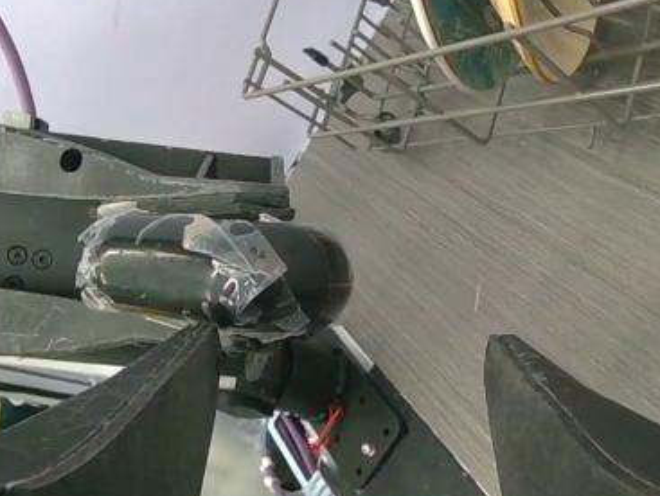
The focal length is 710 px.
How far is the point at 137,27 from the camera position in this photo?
2.324 ft

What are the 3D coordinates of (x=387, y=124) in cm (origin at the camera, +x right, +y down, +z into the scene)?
(4.4, -9.4, 53.9)

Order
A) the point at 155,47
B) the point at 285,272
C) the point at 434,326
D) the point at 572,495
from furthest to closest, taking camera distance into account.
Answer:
the point at 155,47, the point at 434,326, the point at 285,272, the point at 572,495

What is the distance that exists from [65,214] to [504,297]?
0.350 meters

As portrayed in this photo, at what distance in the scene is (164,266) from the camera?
6.29 inches

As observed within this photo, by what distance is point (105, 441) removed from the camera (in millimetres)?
86

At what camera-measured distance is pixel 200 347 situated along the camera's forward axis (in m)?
0.134

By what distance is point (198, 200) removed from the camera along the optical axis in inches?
7.12

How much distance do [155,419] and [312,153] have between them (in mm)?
667

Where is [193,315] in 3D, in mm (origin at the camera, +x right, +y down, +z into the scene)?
(-31, 15, 160)

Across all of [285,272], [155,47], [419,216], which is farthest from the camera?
[155,47]

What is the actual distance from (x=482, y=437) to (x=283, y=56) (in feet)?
1.550

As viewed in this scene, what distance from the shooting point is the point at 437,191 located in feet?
1.946

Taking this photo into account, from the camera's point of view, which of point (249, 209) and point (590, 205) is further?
point (590, 205)

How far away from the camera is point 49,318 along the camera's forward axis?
209 millimetres

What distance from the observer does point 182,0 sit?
714 millimetres

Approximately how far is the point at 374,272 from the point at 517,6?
308 millimetres

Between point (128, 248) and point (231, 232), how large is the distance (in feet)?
0.079

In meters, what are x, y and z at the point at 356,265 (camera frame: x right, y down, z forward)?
(0.025, 0.016, 0.644)

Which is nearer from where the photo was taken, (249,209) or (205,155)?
(249,209)

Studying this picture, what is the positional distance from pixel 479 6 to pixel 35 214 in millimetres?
349

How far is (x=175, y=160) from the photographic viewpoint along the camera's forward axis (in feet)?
0.753

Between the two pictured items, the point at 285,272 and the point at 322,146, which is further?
the point at 322,146
